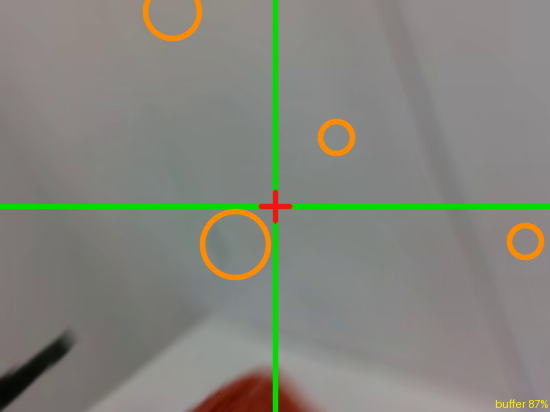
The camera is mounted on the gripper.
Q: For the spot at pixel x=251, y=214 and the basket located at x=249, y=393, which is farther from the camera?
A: The spot at pixel x=251, y=214, I'd say.
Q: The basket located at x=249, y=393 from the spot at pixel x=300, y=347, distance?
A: Estimated: 17.2 cm.
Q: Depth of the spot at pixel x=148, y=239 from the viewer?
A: 78.5 cm.
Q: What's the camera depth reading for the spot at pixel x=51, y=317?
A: Estimated at 93.4 cm.
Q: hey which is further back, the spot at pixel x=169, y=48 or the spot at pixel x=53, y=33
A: The spot at pixel x=53, y=33 is deeper.
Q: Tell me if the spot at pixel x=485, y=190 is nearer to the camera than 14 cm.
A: no
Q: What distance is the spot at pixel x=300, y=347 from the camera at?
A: I'd say 61.0 cm.
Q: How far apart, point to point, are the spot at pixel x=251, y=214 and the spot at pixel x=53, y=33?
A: Estimated: 38.7 cm.
